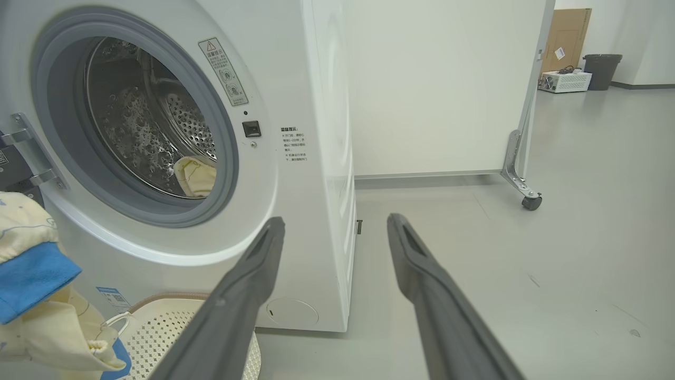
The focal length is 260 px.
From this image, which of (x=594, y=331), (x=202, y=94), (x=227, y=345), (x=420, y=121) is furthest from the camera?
(x=420, y=121)

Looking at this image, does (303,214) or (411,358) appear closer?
(303,214)

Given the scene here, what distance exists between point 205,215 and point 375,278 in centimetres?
46.1

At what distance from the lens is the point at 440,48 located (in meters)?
0.771

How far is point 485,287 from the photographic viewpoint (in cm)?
64.3

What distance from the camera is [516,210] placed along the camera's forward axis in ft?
2.871

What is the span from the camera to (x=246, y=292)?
0.236ft

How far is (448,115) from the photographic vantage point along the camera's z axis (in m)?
0.871

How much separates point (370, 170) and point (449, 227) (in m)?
0.336

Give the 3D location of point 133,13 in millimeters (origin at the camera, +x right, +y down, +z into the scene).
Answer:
(-248, -210, 299)

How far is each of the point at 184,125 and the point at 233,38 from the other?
50.2cm

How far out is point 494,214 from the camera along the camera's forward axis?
0.873m

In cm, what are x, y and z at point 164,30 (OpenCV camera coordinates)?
(-21.2, -19.0, 30.7)

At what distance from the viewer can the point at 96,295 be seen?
593mm

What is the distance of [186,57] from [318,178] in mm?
226

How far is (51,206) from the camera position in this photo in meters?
0.458

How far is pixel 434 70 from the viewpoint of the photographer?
0.803 meters

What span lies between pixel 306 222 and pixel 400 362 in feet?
1.181

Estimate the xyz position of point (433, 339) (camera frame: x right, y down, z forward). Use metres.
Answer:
(0.023, 0.037, 0.063)

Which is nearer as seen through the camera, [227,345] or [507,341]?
[227,345]

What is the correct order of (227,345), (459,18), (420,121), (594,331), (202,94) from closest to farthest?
1. (227,345)
2. (202,94)
3. (594,331)
4. (459,18)
5. (420,121)

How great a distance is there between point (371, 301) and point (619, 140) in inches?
59.07

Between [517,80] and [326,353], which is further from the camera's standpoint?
[517,80]
